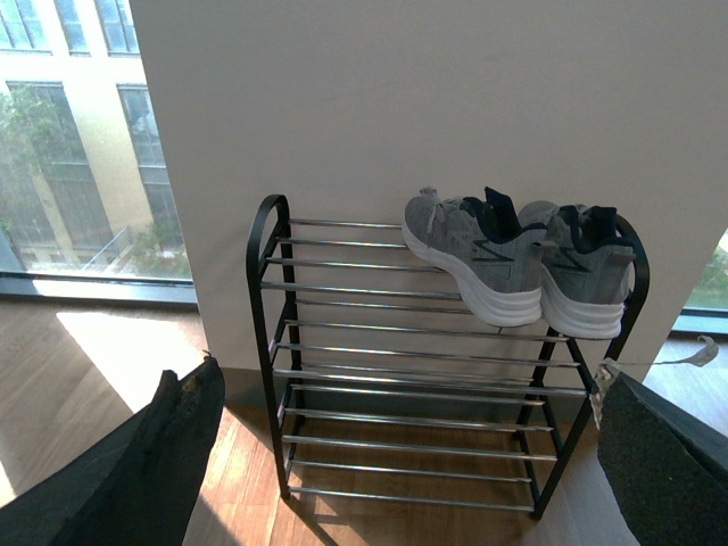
camera to the point at <463, 526> distance pls
Use a full sentence.
The camera sees the point at <463, 526> at a depth of 0.787 m.
What depth does the camera see the point at <714, 435> at? Use a full sentence.
The point at <714, 435> appears at a camera distance of 0.076 m.
Work out how far the point at <561, 101> is from the camera's viewpoint. Use a full sentence.
The distance between the camera and the point at <561, 101> comes out to 0.589 m.
Verify: the point at <628, 42> has smaller depth from the camera than the point at <560, 257>.
No
How far is the point at <628, 42> from the point at <560, 257>? Use a full sentence.
In the real scene, the point at <628, 42> and the point at <560, 257> are separated by 0.307 m, point to point.
Work out whether the point at <484, 501> or the point at <428, 66> is the more distant one. Use a full sentence.
Of the point at <484, 501> and the point at <428, 66>, the more distant from the viewpoint is the point at <484, 501>.
